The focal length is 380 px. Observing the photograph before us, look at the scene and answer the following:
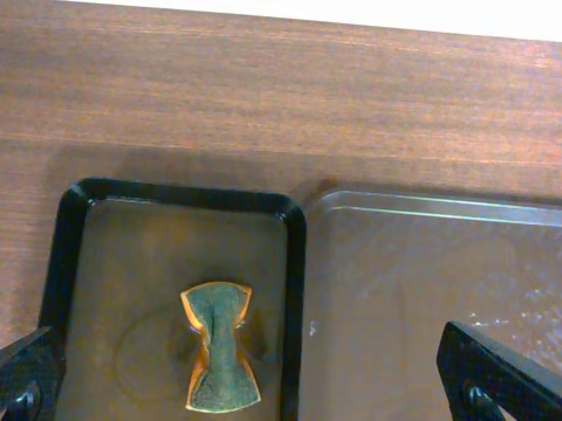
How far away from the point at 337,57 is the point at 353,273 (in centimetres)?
21.9

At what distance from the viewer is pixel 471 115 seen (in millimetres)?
402

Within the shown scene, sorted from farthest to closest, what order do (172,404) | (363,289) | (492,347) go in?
(363,289)
(172,404)
(492,347)

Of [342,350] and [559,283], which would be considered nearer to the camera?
[342,350]

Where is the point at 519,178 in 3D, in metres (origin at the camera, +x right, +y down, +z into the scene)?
(0.235, -0.032, 0.391)

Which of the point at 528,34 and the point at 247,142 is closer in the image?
the point at 247,142

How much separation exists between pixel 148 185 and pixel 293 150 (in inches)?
5.45

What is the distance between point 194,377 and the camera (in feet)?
0.903

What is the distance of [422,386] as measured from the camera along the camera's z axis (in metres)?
0.325

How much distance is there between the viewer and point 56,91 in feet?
1.111

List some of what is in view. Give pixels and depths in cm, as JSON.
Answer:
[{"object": "sponge", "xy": [218, 344], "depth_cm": 27.8}]

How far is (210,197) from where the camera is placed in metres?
0.313

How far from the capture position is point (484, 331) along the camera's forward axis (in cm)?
34.5

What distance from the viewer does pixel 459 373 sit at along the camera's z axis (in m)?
0.090

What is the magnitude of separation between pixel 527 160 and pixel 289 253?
0.868 feet

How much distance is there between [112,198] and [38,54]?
0.167m

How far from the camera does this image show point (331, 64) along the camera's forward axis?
0.391 m

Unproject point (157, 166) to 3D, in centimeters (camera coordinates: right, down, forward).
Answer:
(-11.2, -4.0, 33.6)
